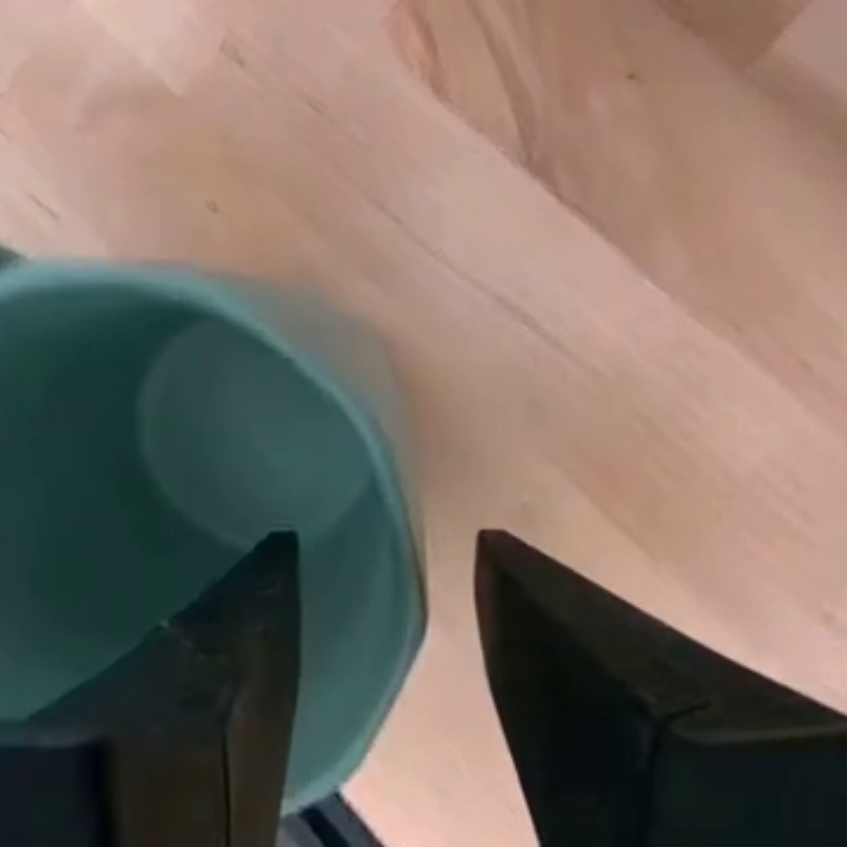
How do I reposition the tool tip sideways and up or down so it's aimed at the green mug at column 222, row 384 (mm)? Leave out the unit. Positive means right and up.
(-34, 3)
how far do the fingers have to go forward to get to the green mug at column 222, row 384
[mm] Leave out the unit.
76
